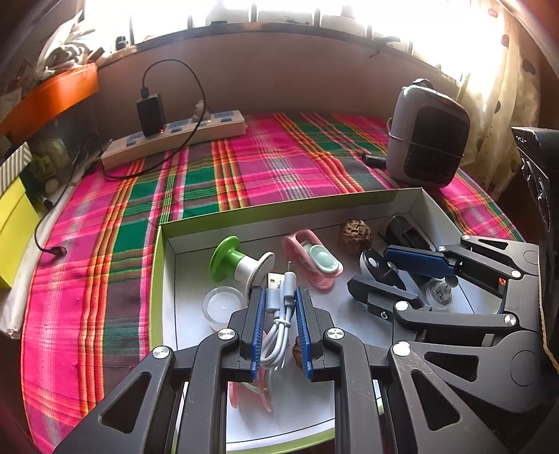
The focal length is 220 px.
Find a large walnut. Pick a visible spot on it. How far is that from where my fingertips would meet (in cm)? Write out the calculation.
Where the fingertips would meet: pixel (278, 293), depth ≈ 13.1 cm
Large walnut: pixel (356, 234), depth ≈ 15.3 cm
Forward = object depth − fingertip depth = 15.3 − 13.1 = 2.2 cm
Right of the fingertips ≈ 5.7 cm
Down from the fingertips ≈ -3.7 cm
Distance = √(forward² + right² + down²) = √(2.2² + 5.7² + (-3.7)²) = 7.1 cm
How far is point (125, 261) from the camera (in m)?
0.154
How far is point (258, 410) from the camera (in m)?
0.093
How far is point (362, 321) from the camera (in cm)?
13.1
